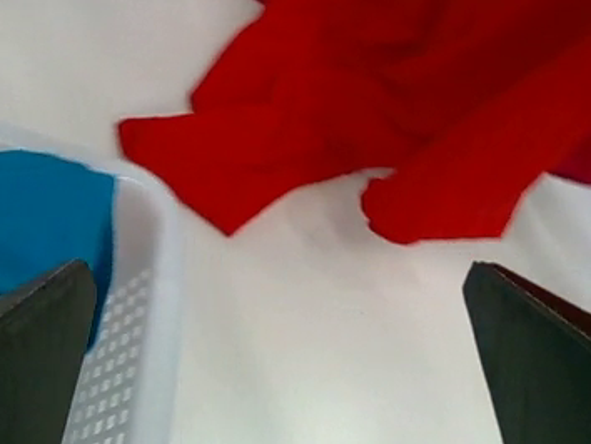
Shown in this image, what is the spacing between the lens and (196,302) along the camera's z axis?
1.451 ft

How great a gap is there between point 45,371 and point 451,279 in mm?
463

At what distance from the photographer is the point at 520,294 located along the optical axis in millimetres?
121

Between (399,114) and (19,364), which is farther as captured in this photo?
(399,114)

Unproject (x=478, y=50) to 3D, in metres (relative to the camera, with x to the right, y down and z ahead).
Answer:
(0.132, -0.124, 0.467)

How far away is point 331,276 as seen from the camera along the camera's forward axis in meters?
0.50

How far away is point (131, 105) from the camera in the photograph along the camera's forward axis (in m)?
0.50

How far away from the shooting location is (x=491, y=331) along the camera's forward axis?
0.14 metres

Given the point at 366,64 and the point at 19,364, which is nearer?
the point at 19,364

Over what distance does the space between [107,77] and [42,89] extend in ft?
0.17

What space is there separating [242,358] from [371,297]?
12.0 cm

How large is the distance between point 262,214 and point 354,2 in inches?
8.19

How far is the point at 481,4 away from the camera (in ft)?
1.50

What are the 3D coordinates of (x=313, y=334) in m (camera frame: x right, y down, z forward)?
(0.012, 0.080, 0.468)

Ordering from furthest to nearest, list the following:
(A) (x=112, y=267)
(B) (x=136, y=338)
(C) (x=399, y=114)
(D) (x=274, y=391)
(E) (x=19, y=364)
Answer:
(C) (x=399, y=114), (D) (x=274, y=391), (A) (x=112, y=267), (B) (x=136, y=338), (E) (x=19, y=364)

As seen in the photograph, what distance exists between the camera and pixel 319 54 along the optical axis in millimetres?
551

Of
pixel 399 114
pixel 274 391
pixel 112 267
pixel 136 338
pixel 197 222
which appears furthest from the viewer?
pixel 399 114

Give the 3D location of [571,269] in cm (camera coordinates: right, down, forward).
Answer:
(26.2, 4.5, 62.0)

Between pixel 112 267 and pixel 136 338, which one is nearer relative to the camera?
pixel 136 338

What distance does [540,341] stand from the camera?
111mm

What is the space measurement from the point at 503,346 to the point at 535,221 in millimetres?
537

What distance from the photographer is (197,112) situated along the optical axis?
0.50m

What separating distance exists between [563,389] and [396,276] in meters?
0.43
